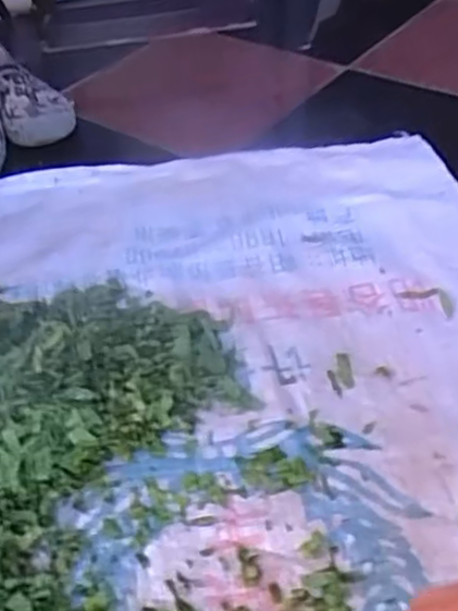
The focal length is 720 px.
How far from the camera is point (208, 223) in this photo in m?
0.78

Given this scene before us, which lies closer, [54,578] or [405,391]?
[54,578]

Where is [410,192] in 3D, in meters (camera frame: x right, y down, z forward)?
(0.194, -0.124, 0.798)

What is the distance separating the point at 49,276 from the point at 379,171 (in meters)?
0.39

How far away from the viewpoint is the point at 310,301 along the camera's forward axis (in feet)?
2.23

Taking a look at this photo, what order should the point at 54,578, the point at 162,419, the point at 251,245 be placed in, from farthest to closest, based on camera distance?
1. the point at 251,245
2. the point at 162,419
3. the point at 54,578

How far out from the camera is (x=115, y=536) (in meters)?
0.51

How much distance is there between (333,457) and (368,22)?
34.60 inches

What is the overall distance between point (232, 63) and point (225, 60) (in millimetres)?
12

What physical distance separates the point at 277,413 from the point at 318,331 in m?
0.10

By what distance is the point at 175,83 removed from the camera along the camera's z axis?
1157 millimetres

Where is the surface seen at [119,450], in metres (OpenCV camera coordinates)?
(-0.085, 0.109, 0.553)

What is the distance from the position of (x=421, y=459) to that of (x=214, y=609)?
0.19m

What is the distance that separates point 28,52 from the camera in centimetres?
115.3

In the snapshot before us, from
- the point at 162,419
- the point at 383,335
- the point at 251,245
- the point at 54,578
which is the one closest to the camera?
the point at 54,578

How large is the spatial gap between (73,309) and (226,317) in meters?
0.15

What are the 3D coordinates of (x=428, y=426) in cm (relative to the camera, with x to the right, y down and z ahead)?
(14.7, 8.9, 57.8)

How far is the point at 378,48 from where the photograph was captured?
1.04m

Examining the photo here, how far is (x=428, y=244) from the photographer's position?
2.402 ft

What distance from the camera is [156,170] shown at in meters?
0.83

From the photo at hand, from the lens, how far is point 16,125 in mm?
888

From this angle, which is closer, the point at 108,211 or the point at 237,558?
the point at 237,558

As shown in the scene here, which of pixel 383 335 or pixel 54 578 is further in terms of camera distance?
pixel 383 335
